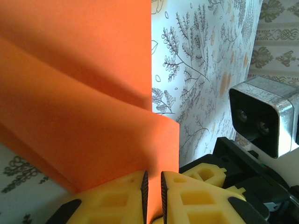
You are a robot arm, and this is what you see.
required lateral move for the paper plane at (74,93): left
